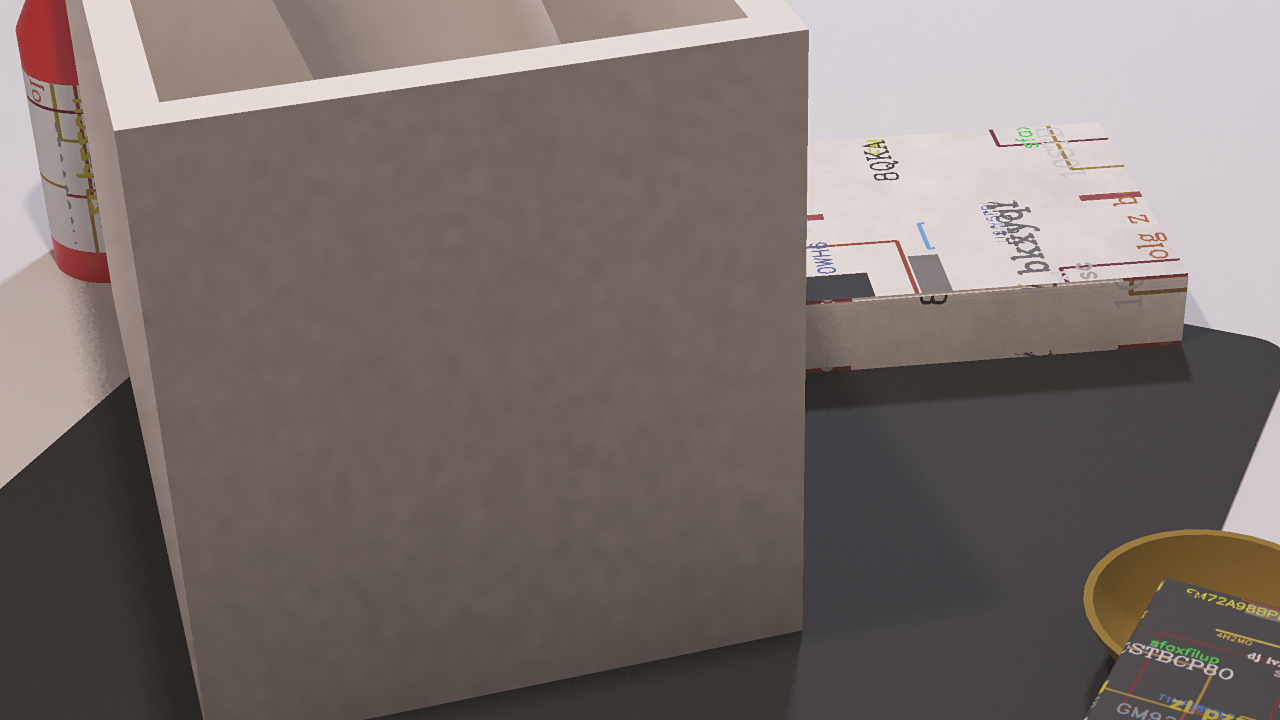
Estimate depth: the book at (982,250).
1) 12 in
2) 39 in
3) 22 in
-> 2
What depth would a depth sensor at the camera report for the surface at (768,109)?
1) 8 in
2) 12 in
3) 28 in
4) 19 in
-> 3
Depth estimate for the surface at (1262,68), please.
1) 128 in
2) 47 in
3) 212 in
4) 78 in
-> 2
What's the distance to the surface at (147,528) from the camera position?
1) 56 in
2) 22 in
3) 13 in
4) 35 in
-> 4
Does the surface at (86,257) fall at a range of less than 60 in from the camera?
1) No
2) Yes
-> 2
Range to the surface at (990,81)?
1) 32 in
2) 47 in
-> 2
What depth would a depth sensor at the camera report for the surface at (1189,140)?
1) 95 in
2) 10 in
3) 21 in
4) 44 in
-> 4
